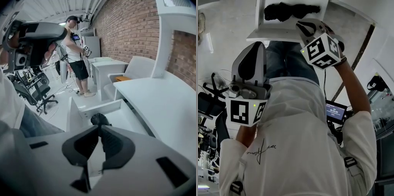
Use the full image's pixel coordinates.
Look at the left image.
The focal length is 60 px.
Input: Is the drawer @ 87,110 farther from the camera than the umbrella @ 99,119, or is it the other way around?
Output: the drawer
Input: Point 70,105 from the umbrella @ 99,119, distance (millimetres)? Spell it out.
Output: one hundred fifty-eight millimetres
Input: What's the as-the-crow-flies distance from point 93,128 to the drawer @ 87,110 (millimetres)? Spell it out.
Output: two hundred fifty-five millimetres
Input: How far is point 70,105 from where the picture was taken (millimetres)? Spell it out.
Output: two hundred thirty-eight millimetres
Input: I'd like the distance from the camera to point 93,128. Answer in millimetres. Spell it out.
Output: eighty-nine millimetres
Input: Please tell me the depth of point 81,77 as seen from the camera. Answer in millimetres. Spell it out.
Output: one thousand four millimetres
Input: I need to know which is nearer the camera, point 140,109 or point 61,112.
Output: point 140,109
